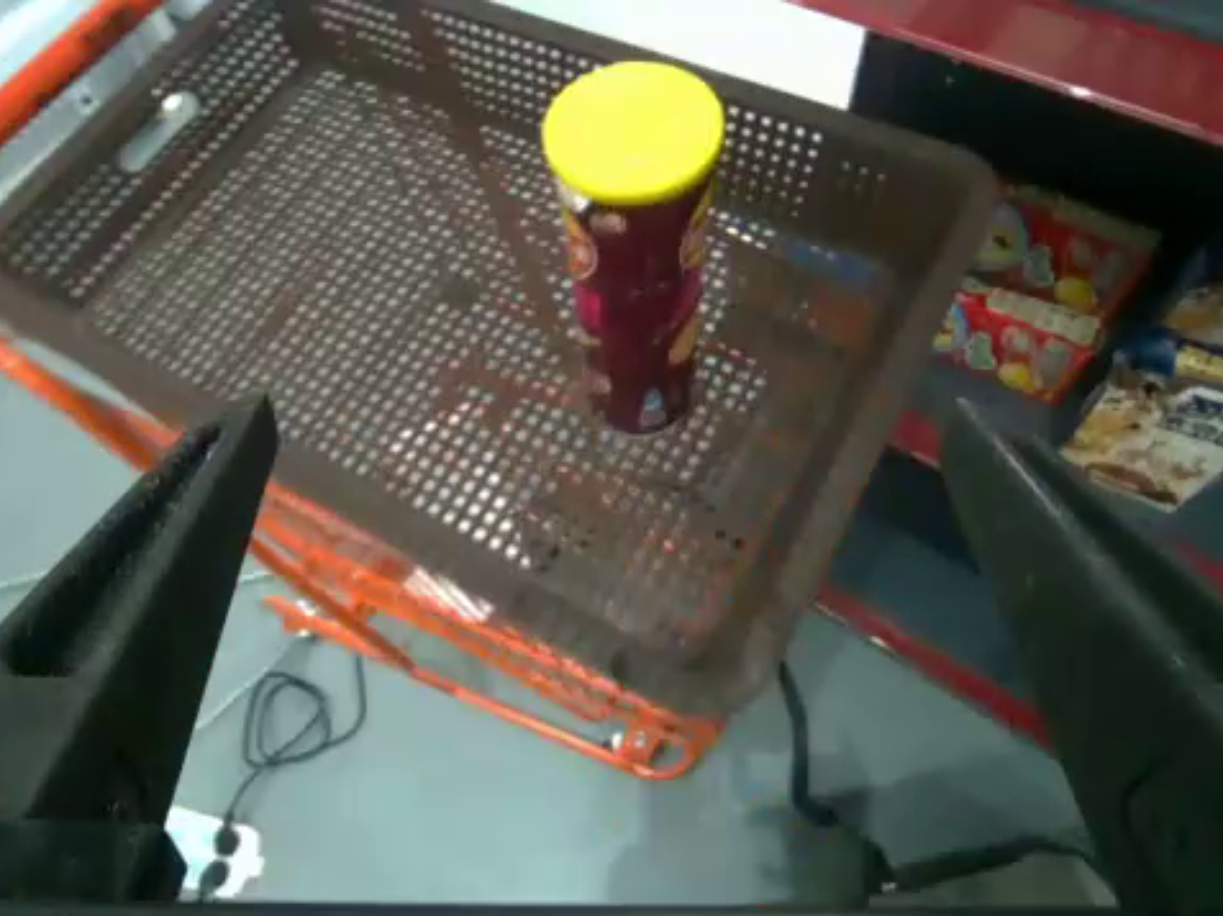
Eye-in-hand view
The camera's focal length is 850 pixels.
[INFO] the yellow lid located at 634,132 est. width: 0.073 meters
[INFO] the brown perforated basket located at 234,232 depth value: 0.630 meters
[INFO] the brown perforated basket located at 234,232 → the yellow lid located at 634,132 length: 0.394 meters
